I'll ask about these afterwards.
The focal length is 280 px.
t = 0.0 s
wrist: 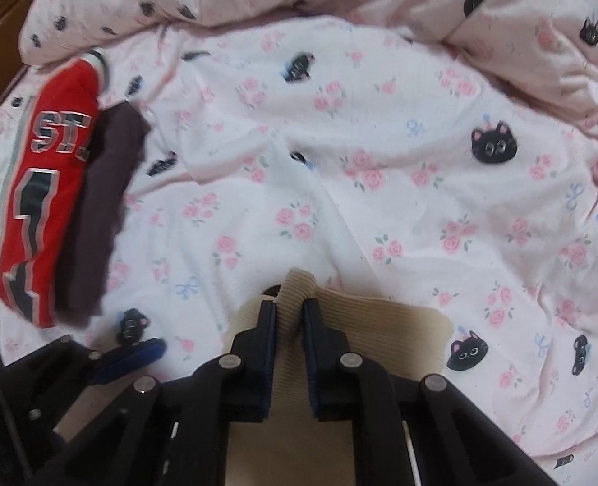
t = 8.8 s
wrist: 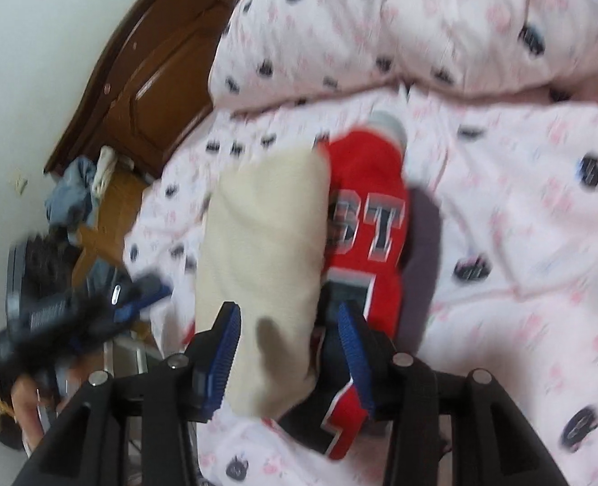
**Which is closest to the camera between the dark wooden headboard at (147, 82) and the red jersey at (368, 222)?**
red jersey

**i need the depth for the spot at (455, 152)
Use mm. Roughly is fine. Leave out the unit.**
236

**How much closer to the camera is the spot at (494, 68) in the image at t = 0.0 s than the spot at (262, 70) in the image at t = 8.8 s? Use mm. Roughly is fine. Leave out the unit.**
251

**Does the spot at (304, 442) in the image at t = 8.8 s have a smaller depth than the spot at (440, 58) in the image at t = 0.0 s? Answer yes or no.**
Yes.

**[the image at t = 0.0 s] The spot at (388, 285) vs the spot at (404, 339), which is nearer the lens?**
spot at (404, 339)

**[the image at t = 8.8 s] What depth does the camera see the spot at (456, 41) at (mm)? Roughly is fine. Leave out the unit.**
195

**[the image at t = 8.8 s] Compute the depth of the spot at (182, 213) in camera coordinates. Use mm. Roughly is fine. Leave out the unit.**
464

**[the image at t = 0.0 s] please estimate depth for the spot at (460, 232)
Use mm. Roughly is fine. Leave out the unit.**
162

